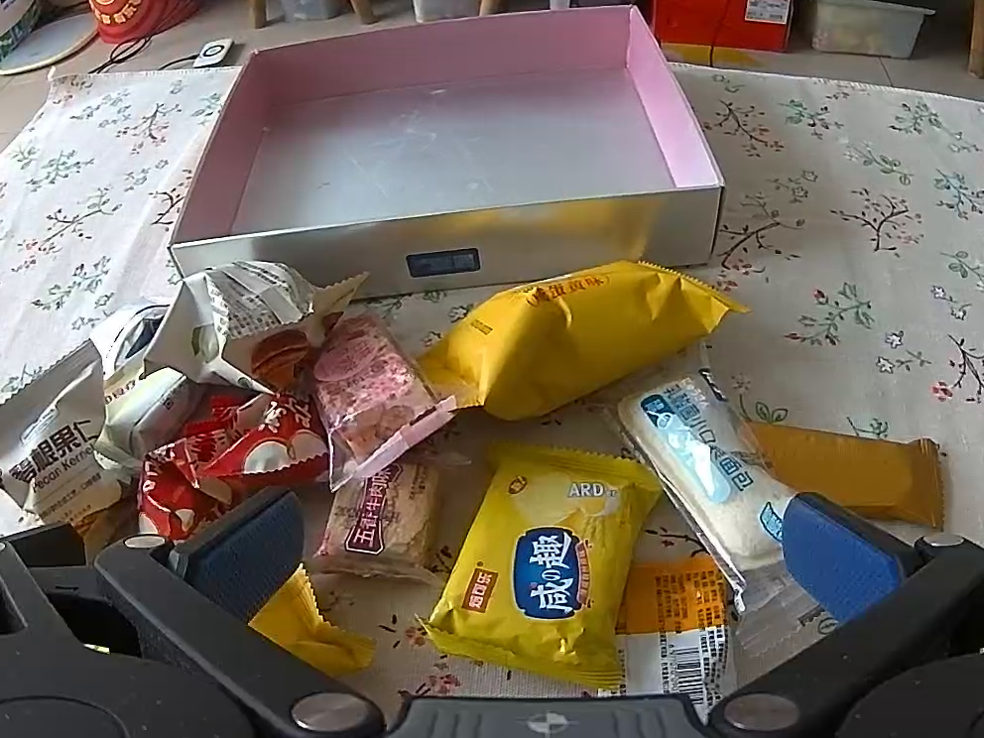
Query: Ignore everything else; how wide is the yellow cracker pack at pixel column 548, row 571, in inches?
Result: 2.1 in
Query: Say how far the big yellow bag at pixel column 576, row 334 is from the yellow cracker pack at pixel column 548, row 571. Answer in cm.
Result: 8.6 cm
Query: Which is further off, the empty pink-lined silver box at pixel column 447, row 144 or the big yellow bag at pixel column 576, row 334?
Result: the empty pink-lined silver box
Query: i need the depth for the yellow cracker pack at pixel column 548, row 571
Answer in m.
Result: 0.217 m
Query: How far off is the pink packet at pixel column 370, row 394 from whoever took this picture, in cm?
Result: 24.4 cm
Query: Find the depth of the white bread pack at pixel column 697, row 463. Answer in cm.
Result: 24.2 cm
